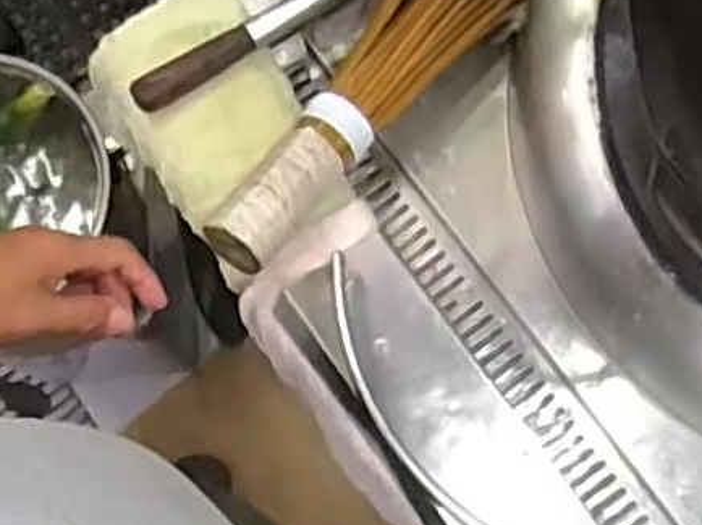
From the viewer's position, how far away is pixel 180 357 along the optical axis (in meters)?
1.427

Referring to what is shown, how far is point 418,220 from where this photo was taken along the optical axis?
0.737 meters

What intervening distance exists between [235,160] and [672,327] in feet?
1.020

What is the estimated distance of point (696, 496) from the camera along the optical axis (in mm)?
691

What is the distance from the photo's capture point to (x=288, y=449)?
1.378 m

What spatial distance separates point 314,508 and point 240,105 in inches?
32.07

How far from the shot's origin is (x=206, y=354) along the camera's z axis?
1439 millimetres

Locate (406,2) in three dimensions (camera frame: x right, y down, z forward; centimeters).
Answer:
(3.9, -18.3, 69.3)

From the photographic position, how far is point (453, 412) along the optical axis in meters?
0.659

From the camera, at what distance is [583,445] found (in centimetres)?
70.1

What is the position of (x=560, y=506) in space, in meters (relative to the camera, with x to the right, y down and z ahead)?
(0.136, 0.159, 0.652)

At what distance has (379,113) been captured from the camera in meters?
0.684

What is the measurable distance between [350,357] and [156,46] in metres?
0.264

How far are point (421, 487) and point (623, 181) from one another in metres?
0.238

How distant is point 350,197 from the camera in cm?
68.0

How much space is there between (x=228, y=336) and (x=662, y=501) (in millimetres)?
634

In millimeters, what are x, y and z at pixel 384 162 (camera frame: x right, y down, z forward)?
(25, -77, 759)

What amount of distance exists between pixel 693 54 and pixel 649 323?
178mm

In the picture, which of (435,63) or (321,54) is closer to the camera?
(435,63)
